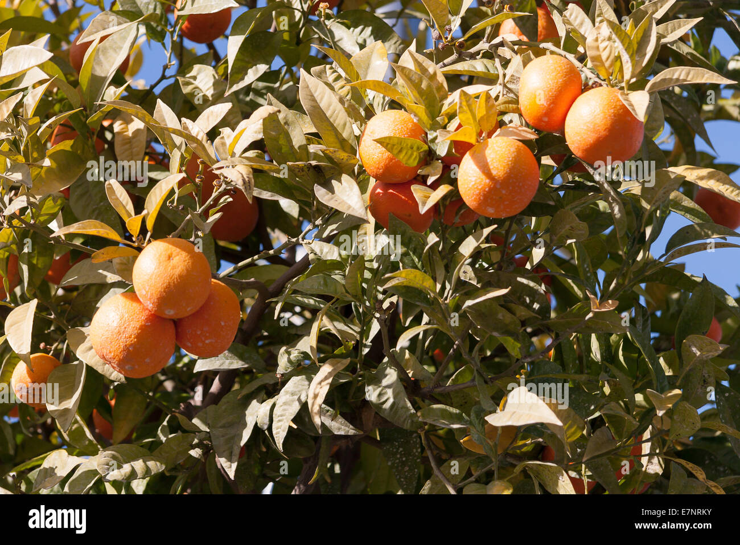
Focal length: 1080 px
How far off is the green leaf at <695, 312> from the cluster of oranges at <501, 158>?
Answer:
Just about 31.9 cm.
Depth to the cluster of oranges at <501, 158>, please.
Answer:
The cluster of oranges at <501, 158> sits about 81.5 cm away.
Does the camera see the orange fruit at <132, 337> at a greater distance than the green leaf at <695, 312>? Answer yes or no.
Answer:
no
What's the camera's distance to the spot at <151, 313>?
Answer:
The spot at <151, 313> sits about 87.7 cm away.
How far away from the viewer does the spot at <245, 207> sit?
Answer:
Roughly 118.1 cm from the viewpoint.
Let me know whether the spot at <496, 171> is farther from the camera than 60 cm. Answer yes or no.
Answer:
yes
camera to the spot at <533, 308> distance pls
Answer:
Depth: 92.9 cm.
Estimate, in the real 3D scene, the distance from the orange fruit at <132, 337> to the spot at <533, 308>.
Answer:
approx 33.9 cm
